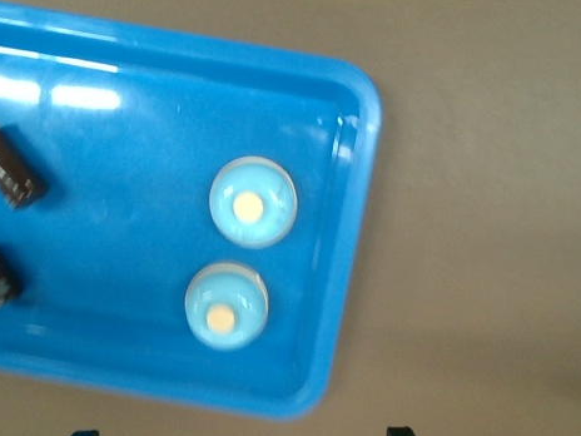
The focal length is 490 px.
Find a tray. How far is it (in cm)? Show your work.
Location: (348, 211)
Edge pixels: (87, 385), (148, 28)
Size in the image = sqrt((148 - 87)**2 + (385 - 28)**2) = 362 px
Physical size ~ 26.6 cm
Distance from the camera = focal length * physical size / size in the image = 490 * 26.6 / 362 = 36.0 cm
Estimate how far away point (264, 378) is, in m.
0.392
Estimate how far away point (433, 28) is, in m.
0.339
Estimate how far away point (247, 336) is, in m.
0.358
